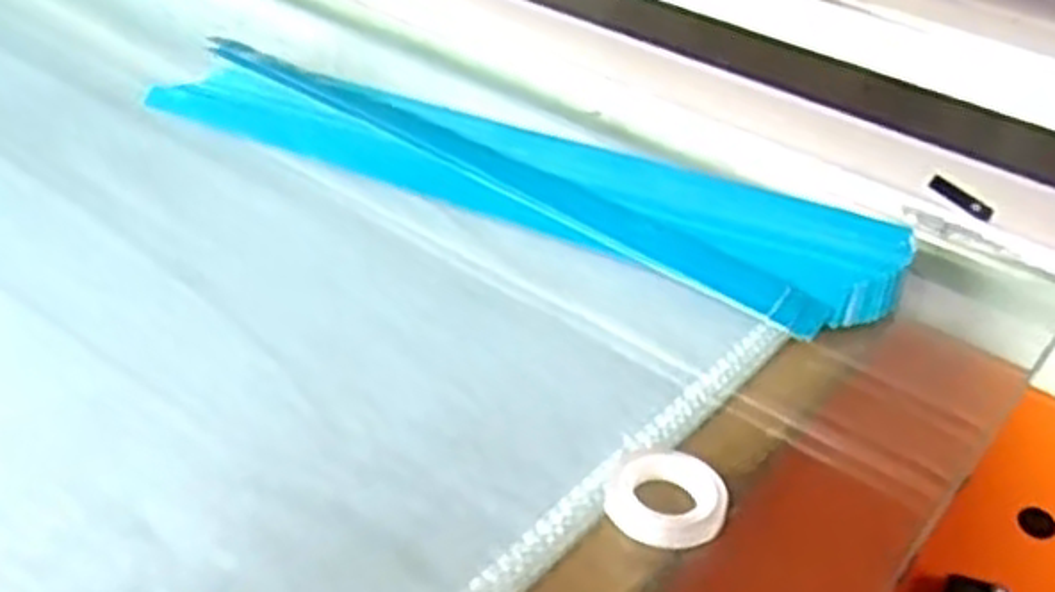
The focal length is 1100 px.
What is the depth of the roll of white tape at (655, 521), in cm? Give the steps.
Edge pixels: (603, 502), (728, 502)
Actual size ~ 4.6 cm
Size in the image = 728 - 603 = 125 px
Depth = focal length * actual size / size in the image = 1100 * 4.6 / 125 = 40.5 cm
